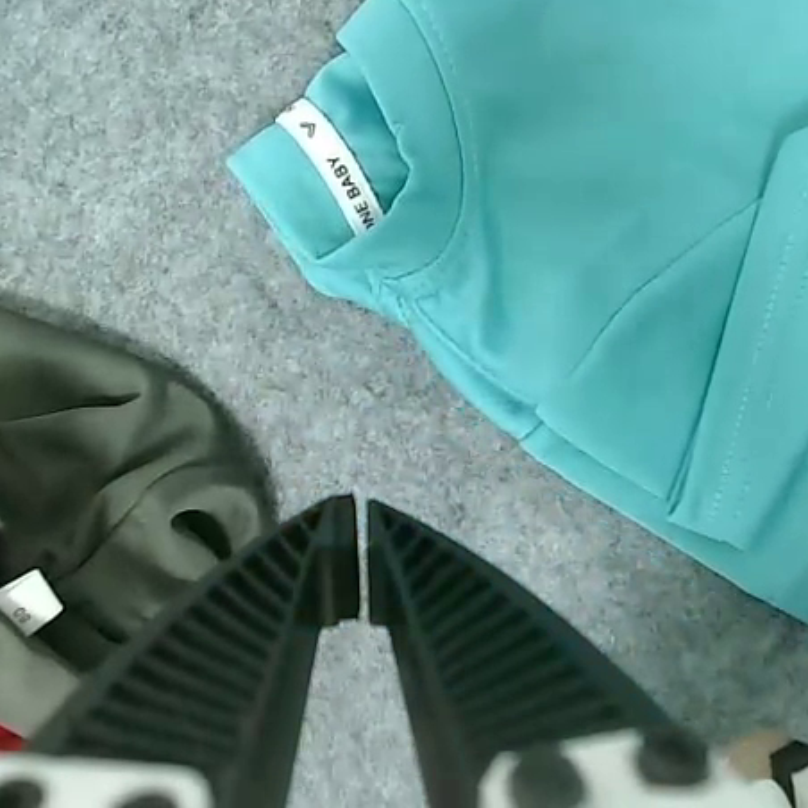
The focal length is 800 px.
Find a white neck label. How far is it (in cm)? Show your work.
Location: (328, 165)
Edges: (291, 104), (375, 222)
Span in the image = sqrt((375 - 291)^2 + (222 - 104)^2) = 145 px
Real span ≈ 3.9 cm
Depth = focal length * real span / span in the image = 800 * 3.9 / 145 = 21.5 cm
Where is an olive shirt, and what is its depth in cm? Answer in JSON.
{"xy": [16, 435], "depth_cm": 25.0}
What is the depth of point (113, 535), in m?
0.24
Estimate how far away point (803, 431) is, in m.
0.23
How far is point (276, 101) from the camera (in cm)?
25.1
